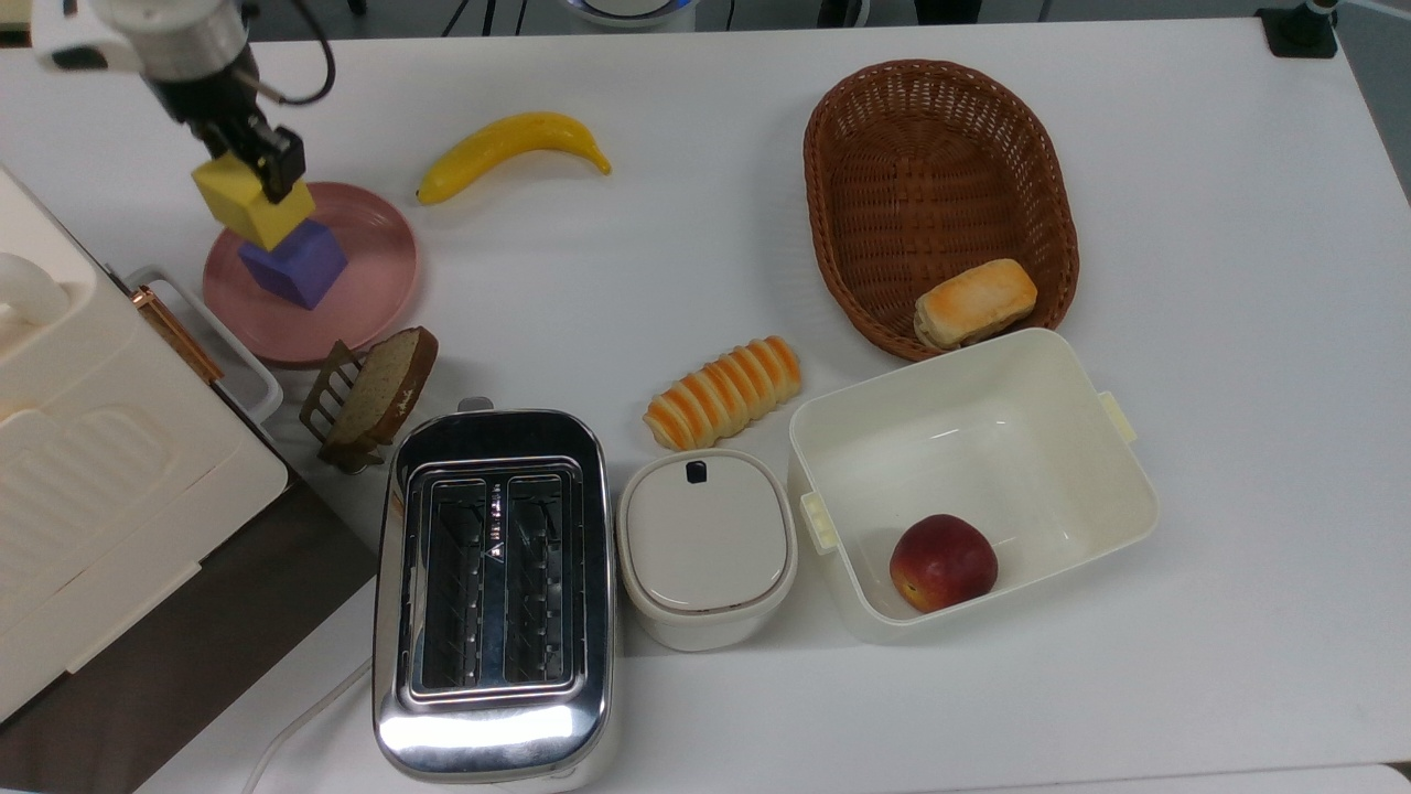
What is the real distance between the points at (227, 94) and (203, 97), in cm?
1.6
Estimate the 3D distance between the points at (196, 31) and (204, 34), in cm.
0.7
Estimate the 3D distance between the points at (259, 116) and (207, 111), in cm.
4.3
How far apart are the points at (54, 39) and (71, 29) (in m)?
0.012
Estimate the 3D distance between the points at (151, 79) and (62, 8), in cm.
6.3
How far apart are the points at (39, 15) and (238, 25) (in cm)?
11.8
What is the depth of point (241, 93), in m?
0.708
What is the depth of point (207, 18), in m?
0.629
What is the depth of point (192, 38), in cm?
63.2
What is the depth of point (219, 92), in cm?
69.0
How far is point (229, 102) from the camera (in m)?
0.703
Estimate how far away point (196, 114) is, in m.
0.702
